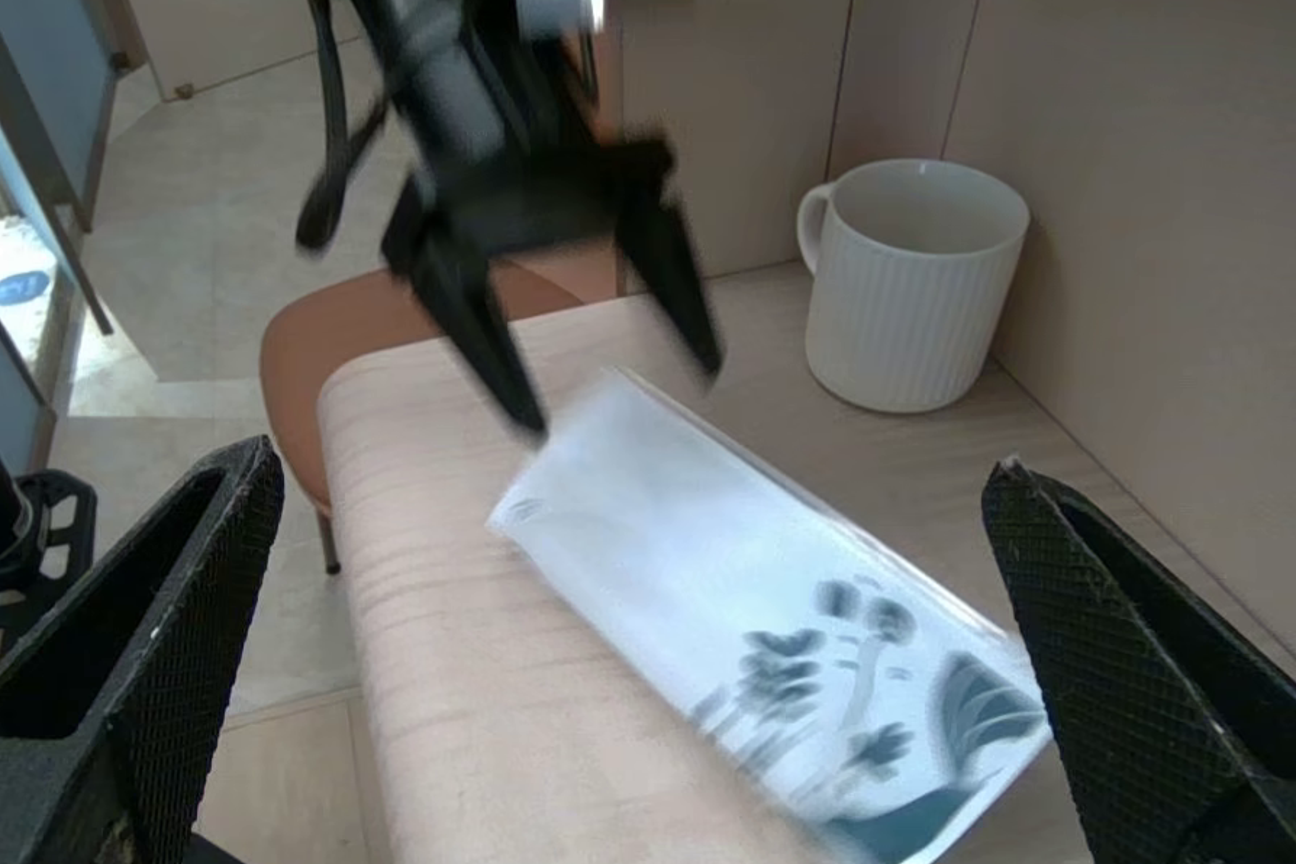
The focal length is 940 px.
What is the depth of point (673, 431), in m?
0.397
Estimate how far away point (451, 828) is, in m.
0.342
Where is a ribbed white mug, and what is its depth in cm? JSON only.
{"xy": [908, 284], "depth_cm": 42.4}
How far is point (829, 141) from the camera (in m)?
0.532
